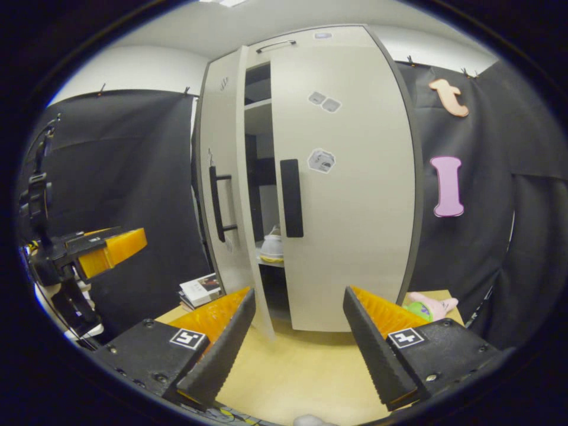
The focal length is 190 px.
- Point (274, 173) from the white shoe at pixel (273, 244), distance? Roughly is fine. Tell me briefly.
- About 35 cm apart.
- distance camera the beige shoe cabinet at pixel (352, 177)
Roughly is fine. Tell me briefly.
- Approximately 29 cm.
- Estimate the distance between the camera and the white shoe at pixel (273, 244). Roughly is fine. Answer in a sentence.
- The depth is 44 cm.
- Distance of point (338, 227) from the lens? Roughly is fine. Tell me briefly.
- Close to 31 cm.
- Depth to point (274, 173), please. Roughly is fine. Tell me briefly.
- Roughly 69 cm.
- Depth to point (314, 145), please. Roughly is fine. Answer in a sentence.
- I'd say 29 cm.
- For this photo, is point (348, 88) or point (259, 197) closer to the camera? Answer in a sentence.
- The nearer one is point (348, 88).
